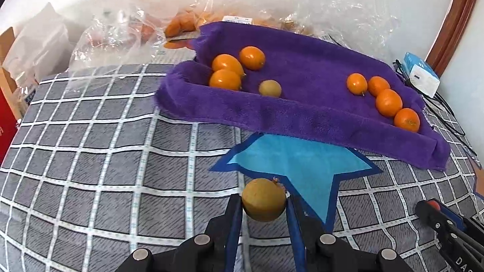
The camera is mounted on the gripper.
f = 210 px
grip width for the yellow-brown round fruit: 2.5 centimeters
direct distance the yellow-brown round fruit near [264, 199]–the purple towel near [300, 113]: 10.4 centimeters
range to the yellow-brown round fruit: 10.6 centimeters
